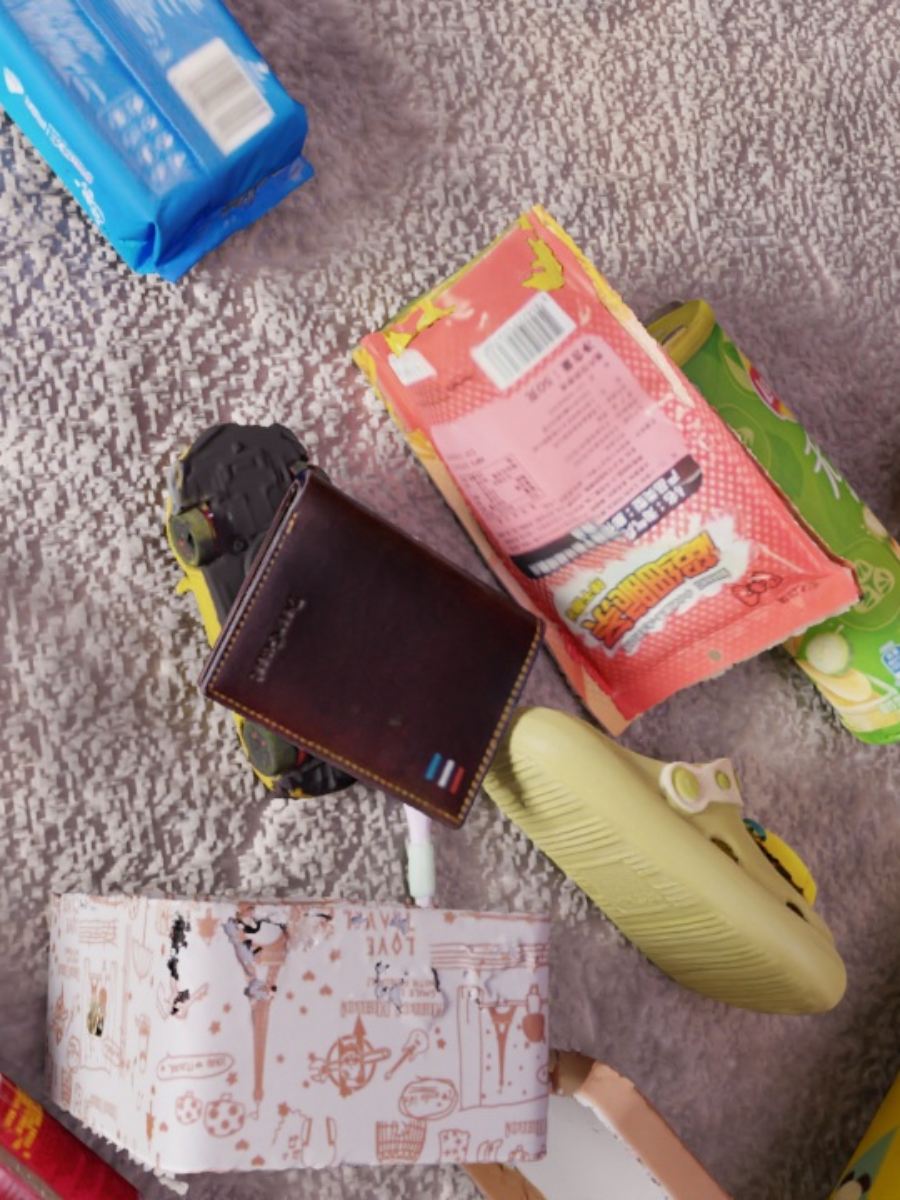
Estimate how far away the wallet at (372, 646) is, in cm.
59.3
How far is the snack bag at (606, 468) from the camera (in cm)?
63.4
